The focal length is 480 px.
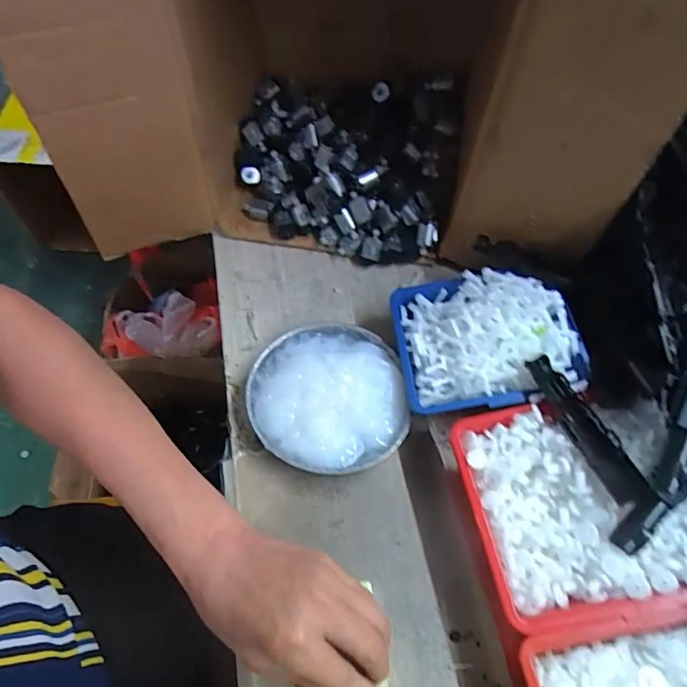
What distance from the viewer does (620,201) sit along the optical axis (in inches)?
14.87

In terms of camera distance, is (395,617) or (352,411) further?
(352,411)

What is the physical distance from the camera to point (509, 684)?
300 mm

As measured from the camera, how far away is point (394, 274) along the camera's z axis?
503 millimetres

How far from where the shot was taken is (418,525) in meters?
0.374

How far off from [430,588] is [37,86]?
1.491ft

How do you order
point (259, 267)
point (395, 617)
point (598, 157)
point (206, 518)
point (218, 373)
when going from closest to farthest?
1. point (206, 518)
2. point (395, 617)
3. point (598, 157)
4. point (259, 267)
5. point (218, 373)

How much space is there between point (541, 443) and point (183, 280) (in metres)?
0.863

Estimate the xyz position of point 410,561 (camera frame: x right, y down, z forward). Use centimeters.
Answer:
(5.0, 16.7, 34.7)

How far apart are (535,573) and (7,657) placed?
330 mm

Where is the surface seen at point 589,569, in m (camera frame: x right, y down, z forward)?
(0.158, 0.147, 0.298)

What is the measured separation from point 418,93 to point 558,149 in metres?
0.189

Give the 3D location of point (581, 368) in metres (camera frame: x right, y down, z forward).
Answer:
(0.180, 0.022, 0.371)

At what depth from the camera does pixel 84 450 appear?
283mm

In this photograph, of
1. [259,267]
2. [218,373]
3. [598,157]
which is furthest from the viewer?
[218,373]

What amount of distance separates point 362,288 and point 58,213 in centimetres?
109.2

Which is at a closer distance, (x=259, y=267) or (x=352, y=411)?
(x=352, y=411)

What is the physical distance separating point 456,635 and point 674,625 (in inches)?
5.21

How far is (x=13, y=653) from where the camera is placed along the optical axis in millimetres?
264

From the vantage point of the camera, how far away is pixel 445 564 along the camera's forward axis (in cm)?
35.8

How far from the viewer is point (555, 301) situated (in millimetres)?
402

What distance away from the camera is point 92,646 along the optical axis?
332mm

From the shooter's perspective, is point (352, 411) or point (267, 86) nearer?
point (352, 411)
